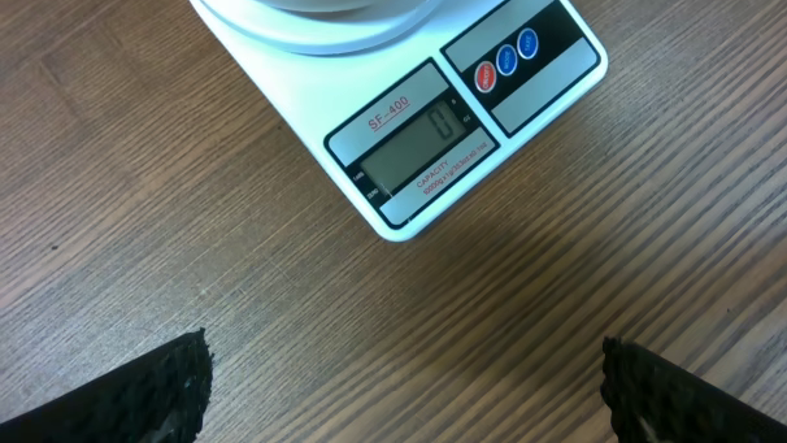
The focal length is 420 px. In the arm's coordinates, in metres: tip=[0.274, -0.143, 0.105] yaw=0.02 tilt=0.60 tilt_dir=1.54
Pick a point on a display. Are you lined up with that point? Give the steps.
Display: at (434, 130)
Spot straight below the gripper: (405, 310)
Error right in the image ≈ 0.013 m
Error up in the image ≈ 0.087 m
Image right, in the arm's axes = (cos(yaw), sin(yaw)) = (cos(0.02), sin(0.02)) = (1.000, 0.020)
Image up, in the arm's axes = (-sin(yaw), cos(yaw)) = (-0.020, 1.000)
Move = error right × image right + error up × image up = 0.013 × (1.000, 0.020) + 0.087 × (-0.020, 1.000) = (0.011, 0.087) m
Target = tip + move = (0.274, -0.143) + (0.011, 0.087) = (0.285, -0.056) m
Length of the move = √(0.011² + 0.087²) = 0.088 m
Lined up (within 0.02 m)? 0.088 ≥ 0.02, so no
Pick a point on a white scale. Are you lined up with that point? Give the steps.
White scale: at (417, 83)
Spot straight below the gripper: (405, 310)
Error right in the image ≈ 0.004 m
Error up in the image ≈ 0.109 m
Image right, in the arm's axes = (cos(yaw), sin(yaw)) = (cos(0.02), sin(0.02)) = (1.000, 0.020)
Image up, in the arm's axes = (-sin(yaw), cos(yaw)) = (-0.020, 1.000)
Move = error right × image right + error up × image up = 0.004 × (1.000, 0.020) + 0.109 × (-0.020, 1.000) = (0.002, 0.109) m
Target = tip + move = (0.274, -0.143) + (0.002, 0.109) = (0.276, -0.034) m
Length of the move = √(0.002² + 0.109²) = 0.109 m
Lined up (within 0.02 m)? 0.109 ≥ 0.02, so no
